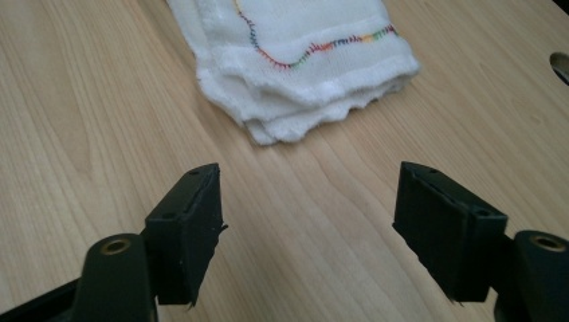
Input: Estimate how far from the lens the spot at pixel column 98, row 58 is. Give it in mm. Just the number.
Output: 162
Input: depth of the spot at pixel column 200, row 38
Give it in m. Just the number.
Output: 0.175
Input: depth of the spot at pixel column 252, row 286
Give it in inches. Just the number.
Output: 5.3
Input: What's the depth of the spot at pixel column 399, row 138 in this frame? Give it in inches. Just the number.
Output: 7.5
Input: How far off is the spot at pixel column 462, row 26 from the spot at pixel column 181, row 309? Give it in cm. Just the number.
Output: 31.3
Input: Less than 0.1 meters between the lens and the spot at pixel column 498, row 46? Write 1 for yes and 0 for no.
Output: 0
